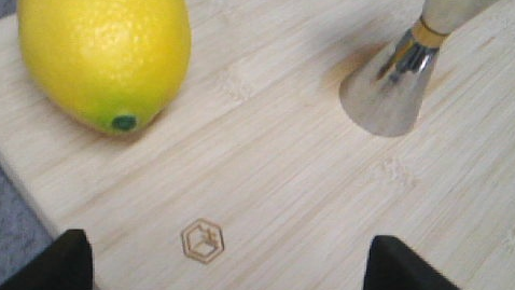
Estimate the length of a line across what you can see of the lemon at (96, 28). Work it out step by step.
Actual size: about 6.2 cm
Edge pixels: (18, 28), (189, 28)
Size in pixels = 189 - 18 = 171 px
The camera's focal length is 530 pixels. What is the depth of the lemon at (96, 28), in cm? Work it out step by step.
Depth = focal length * actual size / size in pixels = 530 * 6.2 / 171 = 19.2 cm
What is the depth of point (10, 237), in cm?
21.0
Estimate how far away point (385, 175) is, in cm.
24.6
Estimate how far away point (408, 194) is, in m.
0.242
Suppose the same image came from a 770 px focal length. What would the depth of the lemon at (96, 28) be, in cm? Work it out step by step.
Depth = focal length * actual size / size in pixels = 770 * 6.2 / 171 = 27.9 cm
